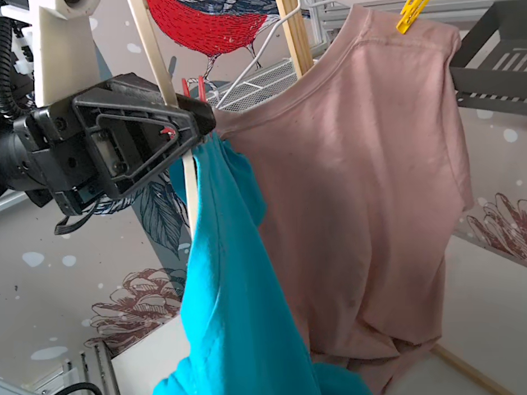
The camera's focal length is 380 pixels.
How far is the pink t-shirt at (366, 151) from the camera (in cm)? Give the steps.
Real span ≈ 42.4 cm
Edge pixels: (326, 52), (441, 334)
Span in the image = √((441 - 326)² + (334 - 52)²) = 305 px
Distance = focal length × real span / span in the image = 380 × 42.4 / 305 = 52.8 cm
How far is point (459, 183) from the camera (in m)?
0.525
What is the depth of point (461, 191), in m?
0.526
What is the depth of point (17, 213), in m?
0.683
